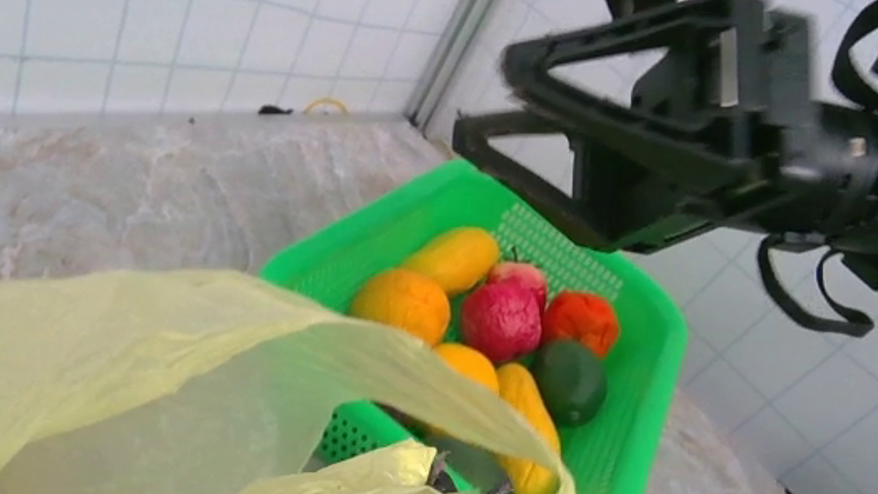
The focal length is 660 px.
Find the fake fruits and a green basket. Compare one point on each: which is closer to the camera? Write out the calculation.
Fake fruits: at (499, 319), depth ≈ 53.9 cm
Green basket: at (635, 431), depth ≈ 44.5 cm
Comparison: 44.5 < 53.9
Answer: green basket
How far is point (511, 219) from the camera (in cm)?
65.1
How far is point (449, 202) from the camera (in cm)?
61.6
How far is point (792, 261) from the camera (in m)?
0.670
